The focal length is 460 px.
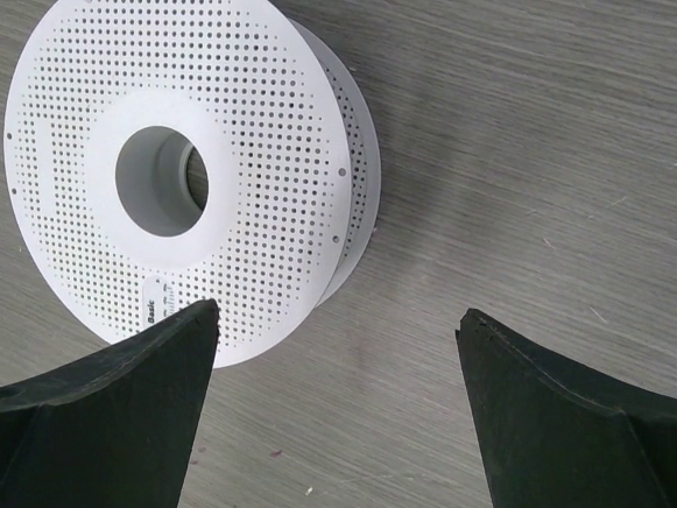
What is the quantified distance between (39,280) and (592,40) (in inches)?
15.73

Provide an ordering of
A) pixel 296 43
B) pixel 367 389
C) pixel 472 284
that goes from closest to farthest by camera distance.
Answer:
pixel 296 43, pixel 472 284, pixel 367 389

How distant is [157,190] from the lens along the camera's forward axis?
0.270 m

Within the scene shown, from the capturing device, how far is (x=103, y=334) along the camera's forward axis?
257 millimetres

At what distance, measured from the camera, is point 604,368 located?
0.810 feet

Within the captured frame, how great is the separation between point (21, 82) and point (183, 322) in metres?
0.199

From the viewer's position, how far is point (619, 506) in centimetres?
6.5

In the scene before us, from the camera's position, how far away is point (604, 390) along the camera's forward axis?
79 mm

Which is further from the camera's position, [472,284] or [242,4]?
[472,284]

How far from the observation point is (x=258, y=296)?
223mm

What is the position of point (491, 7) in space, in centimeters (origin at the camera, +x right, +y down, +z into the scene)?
(7.7, -12.4, 22.9)

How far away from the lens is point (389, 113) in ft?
0.831

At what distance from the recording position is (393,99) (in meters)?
0.251

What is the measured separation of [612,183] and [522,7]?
9.9cm

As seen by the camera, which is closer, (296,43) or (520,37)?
(296,43)

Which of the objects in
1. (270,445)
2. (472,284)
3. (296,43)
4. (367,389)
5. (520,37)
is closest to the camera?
(296,43)

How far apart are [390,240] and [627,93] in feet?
0.456

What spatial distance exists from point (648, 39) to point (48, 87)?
0.296 m

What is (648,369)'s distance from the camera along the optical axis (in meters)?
0.240

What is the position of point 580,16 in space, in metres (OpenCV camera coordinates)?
(0.117, -0.115, 0.218)

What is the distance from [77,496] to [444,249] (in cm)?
21.6

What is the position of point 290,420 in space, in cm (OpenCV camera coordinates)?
(-3.3, 11.4, 31.2)

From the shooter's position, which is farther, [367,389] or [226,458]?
[226,458]
